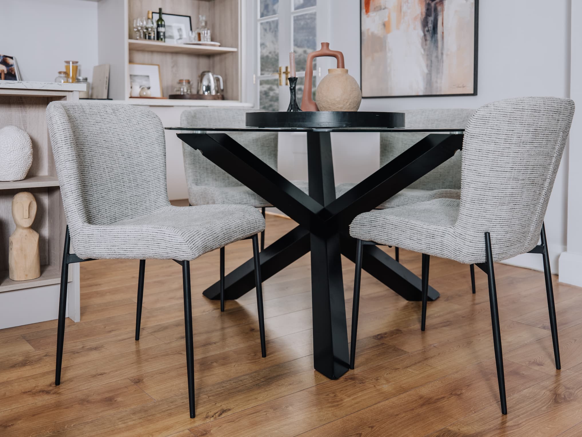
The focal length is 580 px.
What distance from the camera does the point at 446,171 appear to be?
275 centimetres

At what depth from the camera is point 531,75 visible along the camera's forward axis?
9.90 feet

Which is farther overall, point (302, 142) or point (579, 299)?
point (302, 142)

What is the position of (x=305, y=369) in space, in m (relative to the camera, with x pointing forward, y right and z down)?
(1.82, 0.04, 0.47)

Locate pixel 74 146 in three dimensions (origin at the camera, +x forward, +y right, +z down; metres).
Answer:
(1.64, -0.62, -0.20)

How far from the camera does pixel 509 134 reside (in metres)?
1.43

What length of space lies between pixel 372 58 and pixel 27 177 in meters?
2.51

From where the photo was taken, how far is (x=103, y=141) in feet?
6.03

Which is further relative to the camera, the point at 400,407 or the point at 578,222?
the point at 578,222

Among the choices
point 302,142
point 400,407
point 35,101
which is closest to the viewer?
point 400,407

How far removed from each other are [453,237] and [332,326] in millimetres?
500

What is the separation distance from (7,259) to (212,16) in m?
3.40

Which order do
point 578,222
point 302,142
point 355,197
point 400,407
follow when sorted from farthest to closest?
point 302,142
point 578,222
point 355,197
point 400,407

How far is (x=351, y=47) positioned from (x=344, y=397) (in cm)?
308

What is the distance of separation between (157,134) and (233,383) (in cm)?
88

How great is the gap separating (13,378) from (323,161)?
4.15 ft

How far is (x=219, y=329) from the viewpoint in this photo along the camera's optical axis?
2163mm

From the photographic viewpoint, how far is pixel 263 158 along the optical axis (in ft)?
9.66

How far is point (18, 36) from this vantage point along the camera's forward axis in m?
4.18

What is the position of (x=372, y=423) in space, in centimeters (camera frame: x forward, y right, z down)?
(148, 21, 52)

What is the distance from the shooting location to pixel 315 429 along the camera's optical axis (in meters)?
1.45

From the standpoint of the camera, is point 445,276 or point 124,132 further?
point 445,276

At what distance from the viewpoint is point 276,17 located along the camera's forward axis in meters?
4.67
